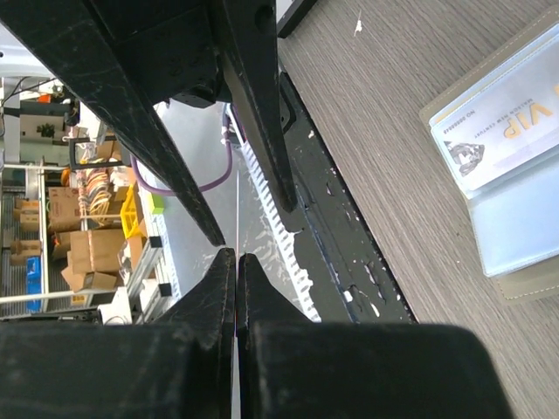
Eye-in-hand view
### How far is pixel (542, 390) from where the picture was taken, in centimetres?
25.2 centimetres

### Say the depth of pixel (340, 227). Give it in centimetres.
39.5 centimetres

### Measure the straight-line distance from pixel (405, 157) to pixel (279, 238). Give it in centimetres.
19.5 centimetres

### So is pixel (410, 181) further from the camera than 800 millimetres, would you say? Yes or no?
no

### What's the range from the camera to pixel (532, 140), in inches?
9.7 inches

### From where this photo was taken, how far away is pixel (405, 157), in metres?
0.333 metres

